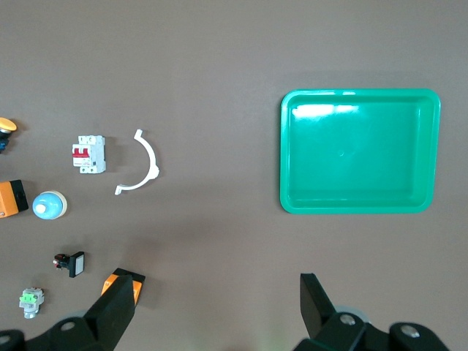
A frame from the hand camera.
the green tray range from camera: 61.8 cm
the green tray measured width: 32.9 cm
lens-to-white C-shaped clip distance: 61.2 cm
